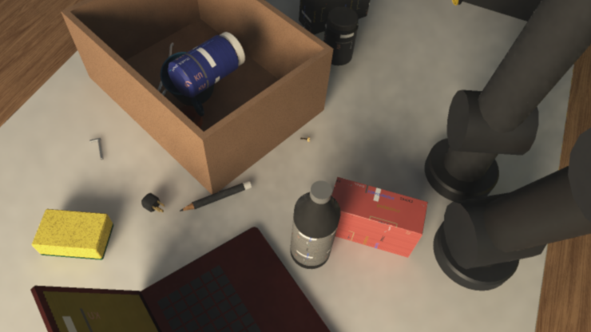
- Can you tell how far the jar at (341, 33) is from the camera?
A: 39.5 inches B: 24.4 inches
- A: 39.5 inches
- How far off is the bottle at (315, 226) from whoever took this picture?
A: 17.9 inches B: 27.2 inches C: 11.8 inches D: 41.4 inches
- B: 27.2 inches
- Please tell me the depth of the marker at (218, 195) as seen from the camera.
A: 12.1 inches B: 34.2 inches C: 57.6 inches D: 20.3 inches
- B: 34.2 inches
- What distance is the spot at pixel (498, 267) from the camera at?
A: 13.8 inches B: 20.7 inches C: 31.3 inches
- C: 31.3 inches
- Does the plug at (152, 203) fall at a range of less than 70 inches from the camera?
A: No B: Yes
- B: Yes
